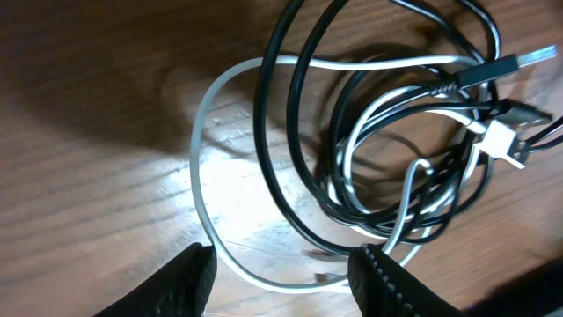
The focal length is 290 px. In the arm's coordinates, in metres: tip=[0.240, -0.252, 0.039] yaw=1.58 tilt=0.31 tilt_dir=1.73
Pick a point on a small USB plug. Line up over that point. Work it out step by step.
Small USB plug: pixel (501, 144)
Where the gripper would land: (250, 188)
Gap right in the picture ≈ 0.110 m
Gap up in the picture ≈ 0.025 m
Picture right, in the arm's axes = (cos(yaw), sin(yaw)) = (cos(1.58), sin(1.58)) = (-0.009, 1.000)
Picture up, in the arm's axes = (-sin(yaw), cos(yaw)) = (-1.000, -0.009)
Move = gap right × picture right + gap up × picture up = 0.110 × (-0.009, 1.000) + 0.025 × (-1.000, -0.009) = (-0.026, 0.110) m
New position = tip + move = (0.240, -0.252) + (-0.026, 0.110) = (0.214, -0.142) m
Length of the move = √((-0.026)² + 0.110²) = 0.113 m
Lined up to begin with (within 0.02 m)? 0.113 ≥ 0.02, so no
